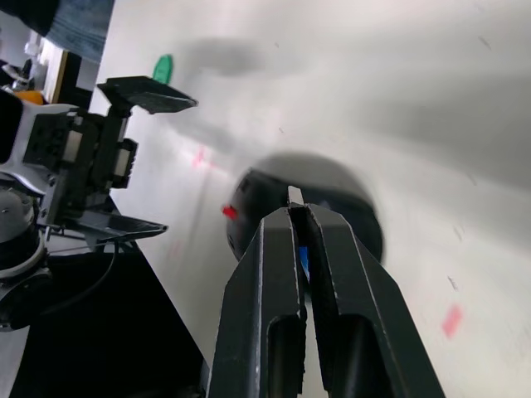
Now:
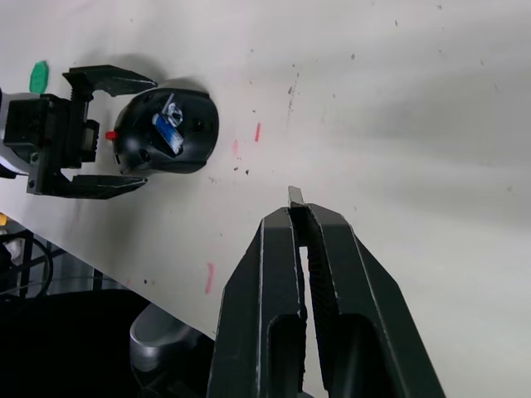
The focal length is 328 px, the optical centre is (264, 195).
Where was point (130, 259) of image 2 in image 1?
hidden
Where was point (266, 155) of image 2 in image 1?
[452, 352]
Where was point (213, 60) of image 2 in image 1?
[390, 151]
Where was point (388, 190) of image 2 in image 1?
out of view
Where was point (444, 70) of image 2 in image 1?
out of view
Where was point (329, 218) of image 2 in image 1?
on the gripper
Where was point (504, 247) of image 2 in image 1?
out of view
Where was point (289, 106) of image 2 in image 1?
[523, 304]
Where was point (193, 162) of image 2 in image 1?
hidden
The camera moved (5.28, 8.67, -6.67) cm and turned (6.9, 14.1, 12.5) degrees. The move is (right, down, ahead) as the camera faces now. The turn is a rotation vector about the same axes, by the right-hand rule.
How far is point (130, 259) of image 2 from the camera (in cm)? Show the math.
Match in image 1: hidden, so can't triangulate
Depth ≈ 27.3 cm
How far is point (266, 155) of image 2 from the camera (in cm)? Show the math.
Match in image 1: (452, 352)
Lens distortion: small
Without the rotation = (452, 352) rotated by (-6.9, -14.1, -12.5) degrees = (395, 347)
Disparity in y = 347 - 155 = 192 px
Pixels from centre = 347 - 195 = 152 px
Depth = (focal length · move down - pixels from centre · move ahead) / disparity = (328 · 8.67 - 152 · (-6.67)) / 192 = (2843.76 - (-1013.84)) / 192 = 3857.6 / 192 = 20.1 cm
